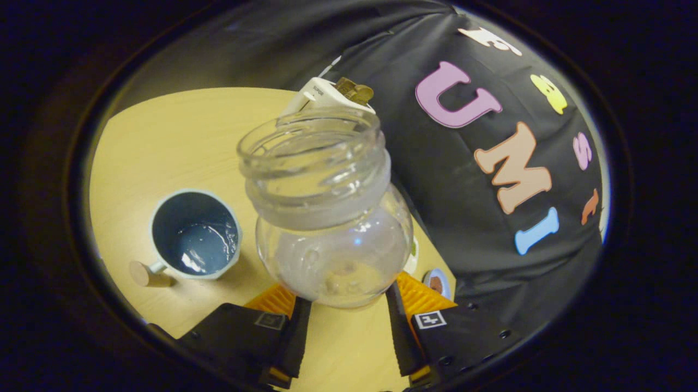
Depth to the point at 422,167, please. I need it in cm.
72cm.
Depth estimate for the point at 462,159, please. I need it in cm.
62cm.
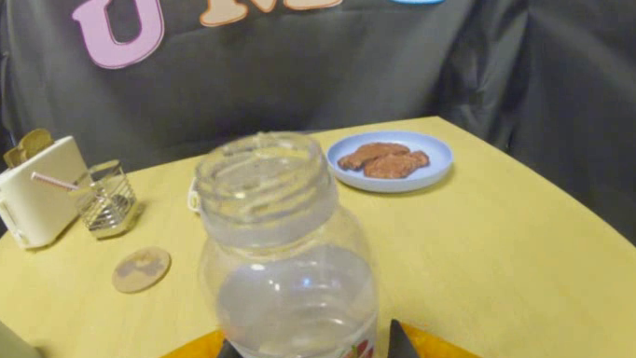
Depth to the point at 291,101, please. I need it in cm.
78cm.
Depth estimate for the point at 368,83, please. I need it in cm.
76cm.
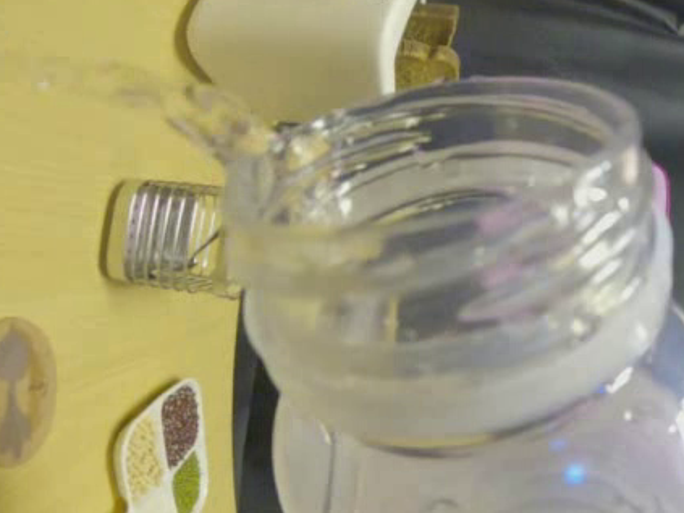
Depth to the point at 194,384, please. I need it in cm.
46cm.
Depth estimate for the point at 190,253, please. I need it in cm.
36cm.
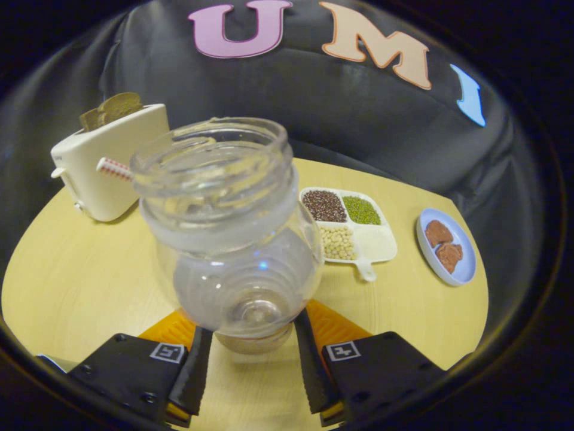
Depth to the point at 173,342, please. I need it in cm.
7cm.
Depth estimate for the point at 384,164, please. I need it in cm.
57cm.
